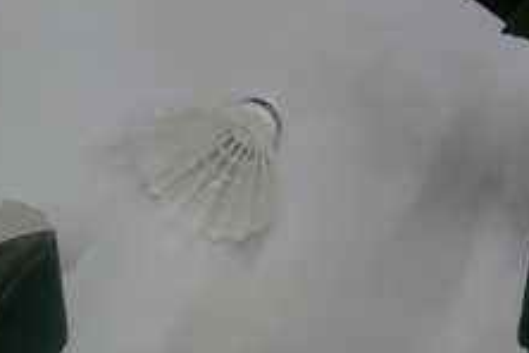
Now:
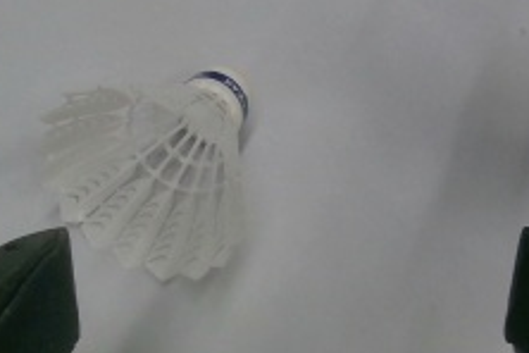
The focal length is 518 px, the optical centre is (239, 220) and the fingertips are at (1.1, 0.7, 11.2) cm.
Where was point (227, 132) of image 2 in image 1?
[267, 141]
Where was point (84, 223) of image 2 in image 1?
[162, 196]
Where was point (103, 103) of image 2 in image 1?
[187, 115]
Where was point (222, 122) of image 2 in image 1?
[266, 135]
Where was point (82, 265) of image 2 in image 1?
[158, 225]
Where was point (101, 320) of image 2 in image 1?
[168, 264]
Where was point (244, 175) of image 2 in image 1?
[275, 172]
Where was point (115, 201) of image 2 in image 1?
[183, 183]
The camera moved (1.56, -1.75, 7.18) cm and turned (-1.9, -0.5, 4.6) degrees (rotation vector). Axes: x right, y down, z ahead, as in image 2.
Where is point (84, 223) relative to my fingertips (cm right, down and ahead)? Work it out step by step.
In image 1: (162, 196)
Lens distortion: small
Corrected for the turn = (162, 196) rotated by (1.9, 0.5, -4.6) degrees = (164, 185)
Disparity in x = 164 - 84 = 80 px
Pixels from centre = 164 - 239 = -75 px
Depth = (focal length * move right - pixels from centre * move ahead) / disparity = (518 * 1.56 - (-75) * 7.18) / 80 = (808.08 - (-538.5)) / 80 = 1346.58 / 80 = 16.8 cm
Right of the camera = (x - centre x) * depth / focal length = (84 - 239) * 16.8 / 518 = -5.0 cm
Down from the camera = (y - centre y) * depth / focal length = (223 - 220) * 16.8 / 518 = 0.1 cm
From the fingertips = (right, down, depth) - fingertips = (-5.0, 0.1, 16.8) - (1.1, 0.7, 11.2) = (-6.1, -0.6, 5.6) cm
If I closed now, would that point be between the fingertips? no
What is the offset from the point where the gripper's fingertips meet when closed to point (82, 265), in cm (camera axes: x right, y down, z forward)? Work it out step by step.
In image 1: (158, 225)
Lens distortion: small
Corrected for the turn = (158, 225) rotated by (1.9, 0.5, -4.6) degrees = (163, 214)
Disparity in x = 163 - 82 = 81 px
Pixels from centre = 163 - 239 = -76 px
Depth = (focal length * move right - pixels from centre * move ahead) / disparity = (518 * 1.56 - (-76) * 7.18) / 81 = (808.08 - (-545.68)) / 81 = 1353.76 / 81 = 16.7 cm
Right of the camera = (x - centre x) * depth / focal length = (82 - 239) * 16.7 / 518 = -5.1 cm
Down from the camera = (y - centre y) * depth / focal length = (265 - 220) * 16.7 / 518 = 1.5 cm
From the fingertips = (right, down, depth) - fingertips = (-5.1, 1.5, 16.7) - (1.1, 0.7, 11.2) = (-6.2, 0.8, 5.5) cm
If I closed now, would that point be between the fingertips? no
